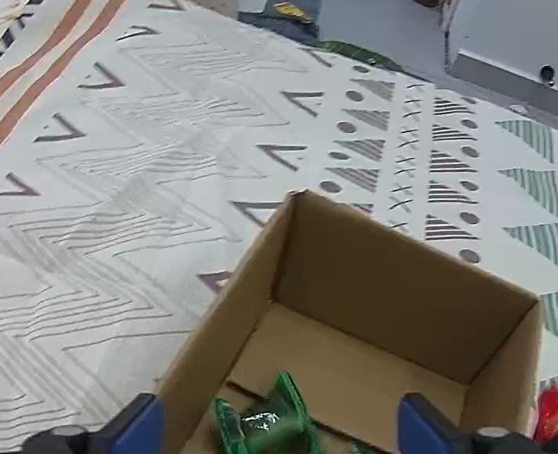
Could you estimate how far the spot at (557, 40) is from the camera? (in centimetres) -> Looks like 143.9 cm.
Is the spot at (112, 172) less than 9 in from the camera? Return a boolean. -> false
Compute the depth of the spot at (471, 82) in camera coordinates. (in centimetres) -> Roughly 155.2 cm from the viewpoint.
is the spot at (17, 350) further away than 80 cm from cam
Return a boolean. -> false
